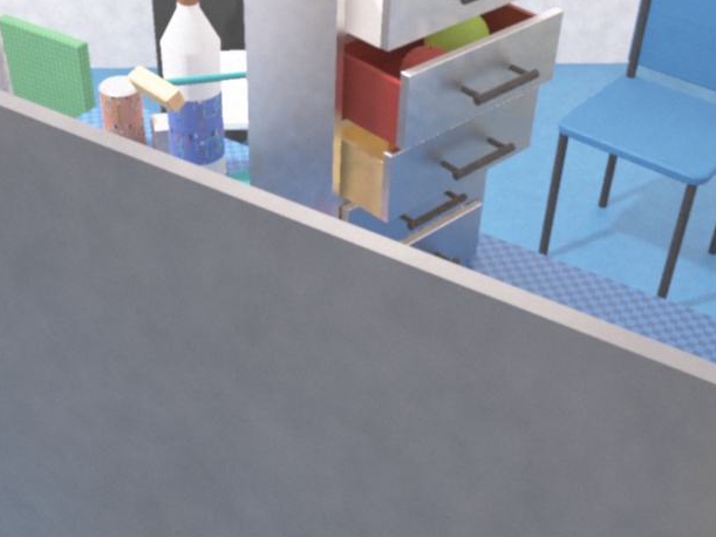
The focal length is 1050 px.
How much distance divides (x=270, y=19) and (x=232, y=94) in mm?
1713

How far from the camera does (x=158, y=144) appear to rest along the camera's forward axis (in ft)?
5.765

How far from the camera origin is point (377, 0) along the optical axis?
1108 mm

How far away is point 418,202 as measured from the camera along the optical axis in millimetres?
1275

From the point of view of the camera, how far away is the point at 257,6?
4.041ft

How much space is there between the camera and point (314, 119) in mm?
1239

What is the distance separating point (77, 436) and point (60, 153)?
38.5 centimetres

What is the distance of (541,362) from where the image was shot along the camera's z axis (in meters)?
0.759

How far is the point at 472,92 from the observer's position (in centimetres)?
118.4

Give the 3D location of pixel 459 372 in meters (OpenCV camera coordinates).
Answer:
(0.079, 0.080, 0.808)

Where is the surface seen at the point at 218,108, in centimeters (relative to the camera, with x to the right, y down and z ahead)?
(-21.8, -25.0, 165.1)

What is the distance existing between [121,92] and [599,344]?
1167 millimetres

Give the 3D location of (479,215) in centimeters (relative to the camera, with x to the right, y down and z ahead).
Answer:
(17.7, -7.7, 152.2)

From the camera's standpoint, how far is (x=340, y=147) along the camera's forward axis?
1.243m

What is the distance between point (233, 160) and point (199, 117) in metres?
0.157

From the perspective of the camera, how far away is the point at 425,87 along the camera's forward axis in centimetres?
114.6

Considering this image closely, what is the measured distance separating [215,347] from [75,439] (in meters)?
0.318
